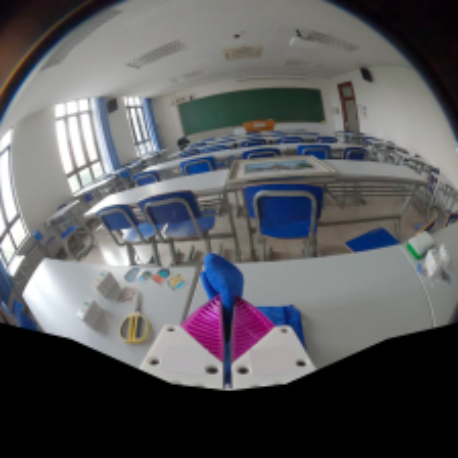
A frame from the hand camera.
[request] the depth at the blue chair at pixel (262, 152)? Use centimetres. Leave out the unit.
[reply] 158.6
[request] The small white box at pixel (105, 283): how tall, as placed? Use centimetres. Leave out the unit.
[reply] 4.5
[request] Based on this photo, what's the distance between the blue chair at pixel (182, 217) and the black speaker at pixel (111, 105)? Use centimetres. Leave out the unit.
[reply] 533.2
